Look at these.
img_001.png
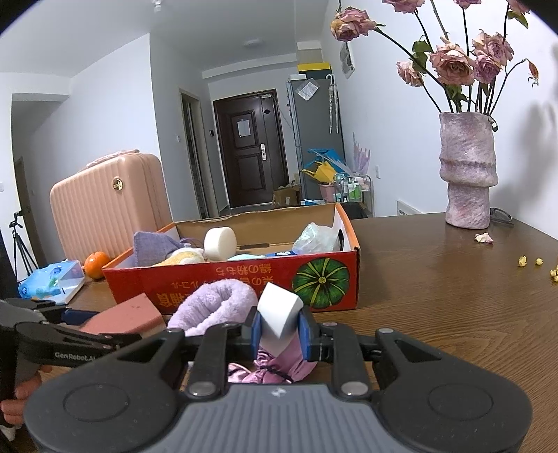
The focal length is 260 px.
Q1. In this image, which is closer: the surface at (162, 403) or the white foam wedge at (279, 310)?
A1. That would be the surface at (162, 403).

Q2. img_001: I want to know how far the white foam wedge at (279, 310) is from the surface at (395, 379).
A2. I get 2.9 inches.

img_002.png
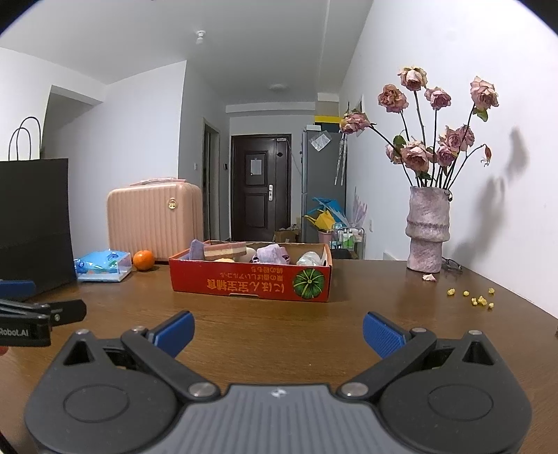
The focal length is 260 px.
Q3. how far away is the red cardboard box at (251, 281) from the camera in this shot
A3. About 18.9 inches from the camera.

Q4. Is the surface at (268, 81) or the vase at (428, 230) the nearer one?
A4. That's the vase at (428, 230).

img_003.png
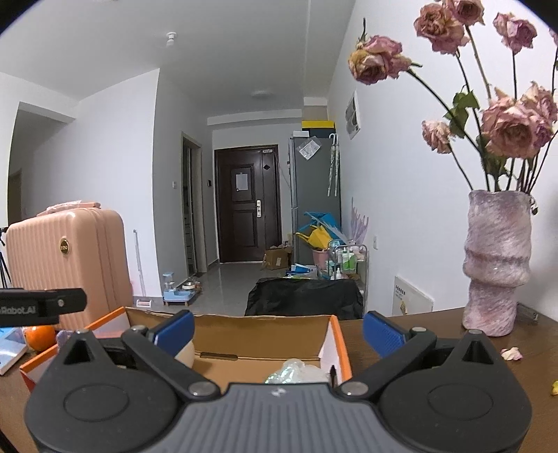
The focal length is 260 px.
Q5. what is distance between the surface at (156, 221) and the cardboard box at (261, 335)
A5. About 100.9 inches apart.

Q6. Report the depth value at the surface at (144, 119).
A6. About 89.2 inches from the camera.

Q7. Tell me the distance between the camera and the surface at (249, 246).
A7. 185.4 inches.

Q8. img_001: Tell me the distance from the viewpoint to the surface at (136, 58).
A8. Looks like 77.2 inches.

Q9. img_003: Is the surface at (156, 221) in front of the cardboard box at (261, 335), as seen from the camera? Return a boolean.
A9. False

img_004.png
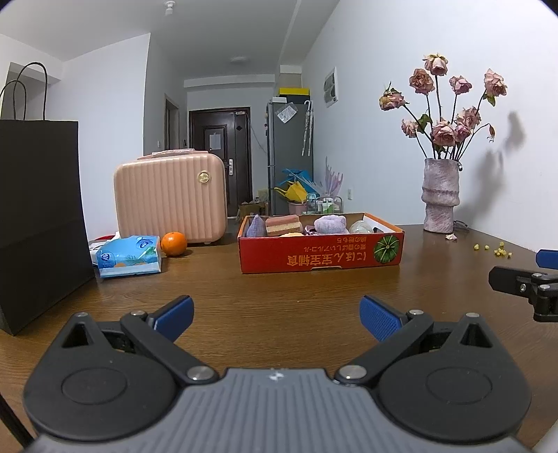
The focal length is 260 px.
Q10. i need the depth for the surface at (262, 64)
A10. 139.4 inches.

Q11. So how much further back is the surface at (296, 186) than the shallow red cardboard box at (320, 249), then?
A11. Roughly 93.6 inches.

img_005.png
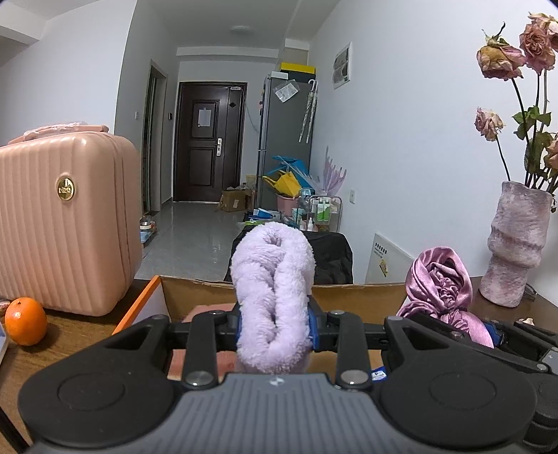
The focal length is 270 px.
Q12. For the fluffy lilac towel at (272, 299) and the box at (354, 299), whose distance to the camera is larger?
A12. The box is deeper.

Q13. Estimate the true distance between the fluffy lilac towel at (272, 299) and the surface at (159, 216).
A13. They're about 149.5 inches apart.

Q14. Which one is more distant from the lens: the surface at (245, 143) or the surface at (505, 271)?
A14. The surface at (245, 143).

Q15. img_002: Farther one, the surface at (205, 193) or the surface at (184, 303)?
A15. The surface at (205, 193) lies farther out.

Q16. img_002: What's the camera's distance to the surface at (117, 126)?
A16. Looks like 102.9 inches.

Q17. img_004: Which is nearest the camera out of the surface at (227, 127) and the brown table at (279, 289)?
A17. Closer: the brown table at (279, 289)

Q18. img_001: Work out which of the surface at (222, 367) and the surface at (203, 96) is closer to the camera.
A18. The surface at (222, 367).

